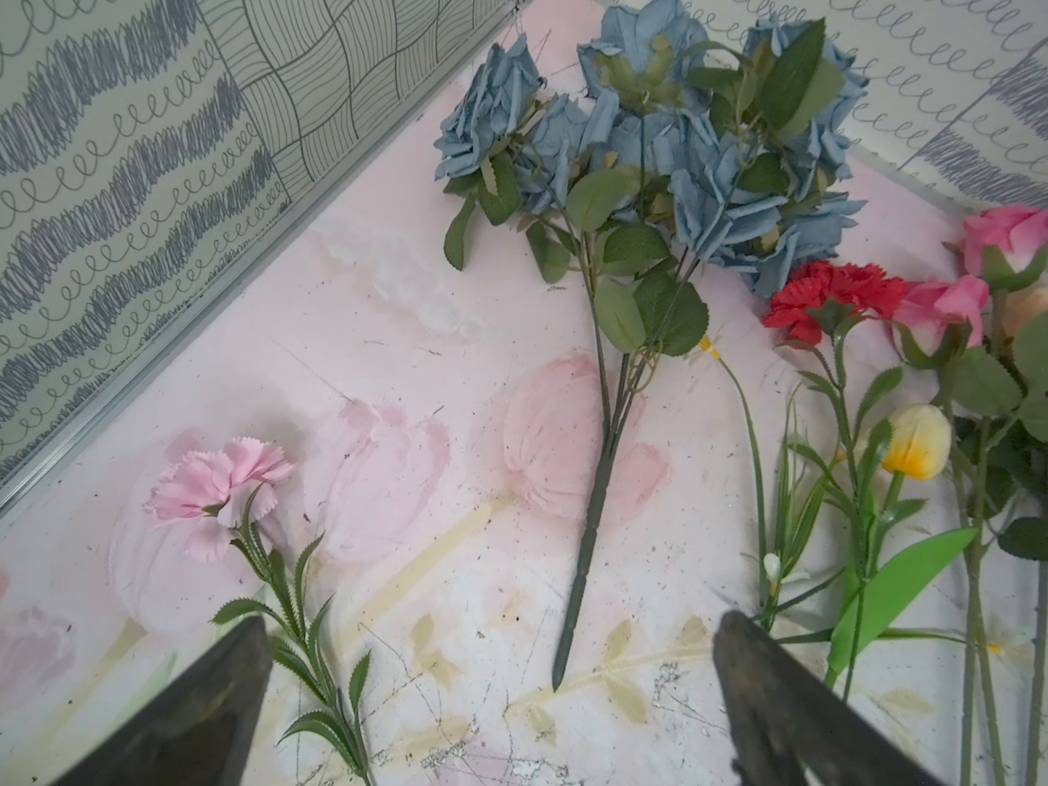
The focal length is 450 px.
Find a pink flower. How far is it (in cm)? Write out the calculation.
Position in the image: (1017, 230)
Opposite edges: (1009, 207), (1015, 270)
Size in pixels = sqrt((1015 - 1009)^2 + (270 - 207)^2) = 63 px
Actual size ≈ 4.2 cm
Depth = focal length * actual size / size in pixels = 450 * 4.2 / 63 = 30.0 cm
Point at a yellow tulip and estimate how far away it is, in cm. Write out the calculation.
Position in the image: (922, 430)
Opposite edges: (912, 478), (924, 404)
Size in pixels = sqrt((924 - 912)^2 + (478 - 404)^2) = 75 px
Actual size ≈ 4.3 cm
Depth = focal length * actual size / size in pixels = 450 * 4.3 / 75 = 25.8 cm
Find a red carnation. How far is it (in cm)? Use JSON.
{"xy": [860, 286], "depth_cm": 27.4}
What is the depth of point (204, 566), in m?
0.267
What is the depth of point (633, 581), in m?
0.275
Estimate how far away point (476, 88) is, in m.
0.286
